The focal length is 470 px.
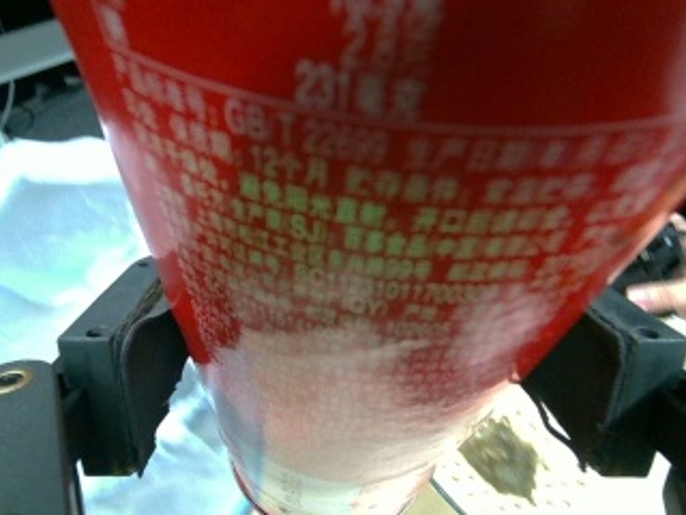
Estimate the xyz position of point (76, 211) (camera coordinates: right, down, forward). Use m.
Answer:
(-0.185, -0.032, 0.308)

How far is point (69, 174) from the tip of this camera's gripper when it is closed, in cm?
24.6

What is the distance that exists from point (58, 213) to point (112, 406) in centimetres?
28.9

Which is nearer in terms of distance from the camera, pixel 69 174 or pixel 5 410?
pixel 5 410

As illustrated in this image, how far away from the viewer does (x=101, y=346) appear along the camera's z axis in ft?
0.214

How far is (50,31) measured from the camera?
6.251 ft

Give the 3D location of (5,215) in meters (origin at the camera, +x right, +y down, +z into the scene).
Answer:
(-0.215, -0.027, 0.280)

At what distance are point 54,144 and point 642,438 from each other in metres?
0.325

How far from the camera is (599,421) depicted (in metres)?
0.077

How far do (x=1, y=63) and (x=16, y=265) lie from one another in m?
1.951

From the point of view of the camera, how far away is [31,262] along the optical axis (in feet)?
1.027

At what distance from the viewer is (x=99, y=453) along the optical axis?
0.070 m

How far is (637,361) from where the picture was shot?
0.237ft

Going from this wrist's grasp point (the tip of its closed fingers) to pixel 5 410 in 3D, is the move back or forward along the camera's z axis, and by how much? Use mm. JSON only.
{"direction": "back", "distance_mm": 58}

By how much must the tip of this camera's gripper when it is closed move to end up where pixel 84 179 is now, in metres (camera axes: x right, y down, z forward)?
(-0.164, -0.057, 0.167)

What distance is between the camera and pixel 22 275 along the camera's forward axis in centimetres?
31.1

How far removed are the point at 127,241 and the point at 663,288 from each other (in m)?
0.437

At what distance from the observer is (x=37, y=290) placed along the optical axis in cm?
32.7

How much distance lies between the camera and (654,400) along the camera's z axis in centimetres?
7.5

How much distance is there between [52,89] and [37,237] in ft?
8.318

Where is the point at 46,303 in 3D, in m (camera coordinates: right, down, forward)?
(-0.226, 0.035, 0.337)

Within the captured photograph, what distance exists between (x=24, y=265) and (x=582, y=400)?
13.75 inches

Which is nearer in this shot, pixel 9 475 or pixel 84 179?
pixel 9 475
